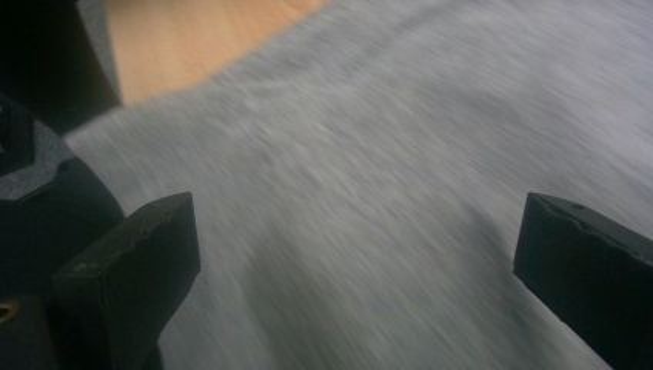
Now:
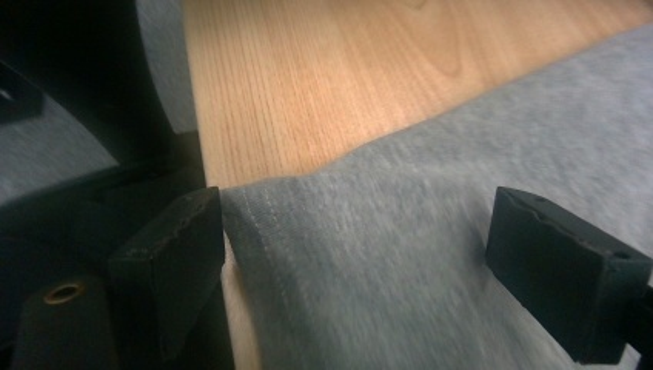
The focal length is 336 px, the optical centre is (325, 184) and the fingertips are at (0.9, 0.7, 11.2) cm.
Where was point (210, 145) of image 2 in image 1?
[129, 92]
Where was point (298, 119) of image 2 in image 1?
[191, 57]
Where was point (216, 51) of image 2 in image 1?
[129, 23]
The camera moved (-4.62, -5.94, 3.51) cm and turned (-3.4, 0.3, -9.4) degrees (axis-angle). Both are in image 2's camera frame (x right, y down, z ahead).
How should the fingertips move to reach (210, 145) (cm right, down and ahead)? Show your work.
Same point in image 1: (129, 92)
Lens distortion: small
With the camera's turn undone = (129, 92) rotated by (3.4, -0.3, 9.4) degrees = (142, 38)
Shift in y = 38 - 145 = -107 px
Pixels from centre = 38 - 184 = -146 px
Depth = (focal length * move down - pixels from centre * move ahead) / shift = (336 * (-5.94) - (-146) * 3.51) / (-107) = (-1995.84 - (-512.46)) / (-107) = -1483.38 / (-107) = 13.9 cm
Right of the camera = (x - centre x) * depth / focal length = (210 - 325) * 13.9 / 336 = -4.8 cm
Down from the camera = (y - centre y) * depth / focal length = (145 - 184) * 13.9 / 336 = -1.6 cm
From the fingertips = (right, down, depth) - fingertips = (-4.8, -1.6, 13.9) - (0.9, 0.7, 11.2) = (-5.7, -2.3, 2.7) cm
If I closed now, would that point be between the fingertips? no
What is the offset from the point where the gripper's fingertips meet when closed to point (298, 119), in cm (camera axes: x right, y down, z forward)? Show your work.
Same point in image 1: (191, 57)
Lens distortion: small
With the camera's turn undone = (191, 57) rotated by (3.4, -0.3, 9.4) degrees = (210, 12)
Shift in y = 12 - 119 = -107 px
Pixels from centre = 12 - 184 = -172 px
Depth = (focal length * move down - pixels from centre * move ahead) / shift = (336 * (-5.94) - (-172) * 3.51) / (-107) = (-1995.84 - (-603.72)) / (-107) = -1392.12 / (-107) = 13.0 cm
Right of the camera = (x - centre x) * depth / focal length = (298 - 325) * 13.0 / 336 = -1.0 cm
Down from the camera = (y - centre y) * depth / focal length = (119 - 184) * 13.0 / 336 = -2.5 cm
From the fingertips = (right, down, depth) - fingertips = (-1.0, -2.5, 13.0) - (0.9, 0.7, 11.2) = (-1.9, -3.2, 1.8) cm
If I closed now, would that point be between the fingertips? no
